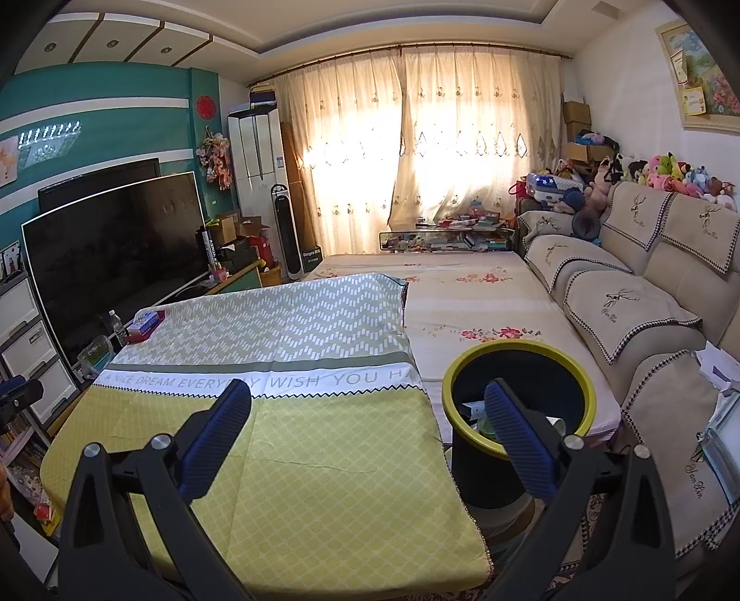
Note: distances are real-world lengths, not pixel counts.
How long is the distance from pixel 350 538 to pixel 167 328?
58.3 centimetres

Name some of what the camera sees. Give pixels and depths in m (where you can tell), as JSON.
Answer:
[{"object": "sofa", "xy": [648, 286]}, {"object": "floral-covered bed", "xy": [462, 286], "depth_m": 1.786}, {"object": "cloth", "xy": [324, 462], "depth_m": 0.240}]

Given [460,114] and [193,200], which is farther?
[460,114]

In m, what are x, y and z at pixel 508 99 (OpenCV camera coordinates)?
(1.386, -2.000, 1.982)

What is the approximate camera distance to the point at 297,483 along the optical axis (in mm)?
218

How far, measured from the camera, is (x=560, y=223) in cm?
170.5

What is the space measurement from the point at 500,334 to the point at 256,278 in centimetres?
189.8

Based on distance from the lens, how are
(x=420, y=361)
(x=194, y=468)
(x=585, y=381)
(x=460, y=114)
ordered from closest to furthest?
(x=194, y=468) < (x=585, y=381) < (x=420, y=361) < (x=460, y=114)

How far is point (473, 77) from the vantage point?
6.460 ft

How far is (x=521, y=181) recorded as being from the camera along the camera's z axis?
224.4 cm

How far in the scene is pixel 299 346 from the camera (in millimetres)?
425

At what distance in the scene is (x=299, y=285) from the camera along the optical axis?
0.588m

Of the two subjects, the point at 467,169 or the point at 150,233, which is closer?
the point at 150,233

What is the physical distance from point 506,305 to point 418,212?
1635 mm

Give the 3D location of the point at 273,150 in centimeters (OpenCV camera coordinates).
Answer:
(-90.7, -148.3, 235.1)

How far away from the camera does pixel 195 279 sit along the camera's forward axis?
1.886 meters

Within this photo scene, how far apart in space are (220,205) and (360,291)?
2.459 meters

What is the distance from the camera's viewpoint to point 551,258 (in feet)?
4.771
